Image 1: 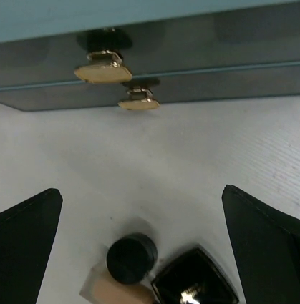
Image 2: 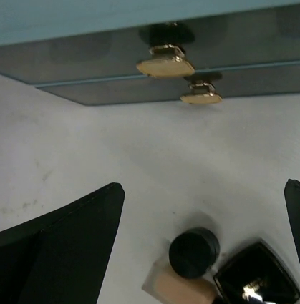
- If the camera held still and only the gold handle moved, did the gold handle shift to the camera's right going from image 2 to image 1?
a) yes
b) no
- b) no
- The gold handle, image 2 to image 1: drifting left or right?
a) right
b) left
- b) left
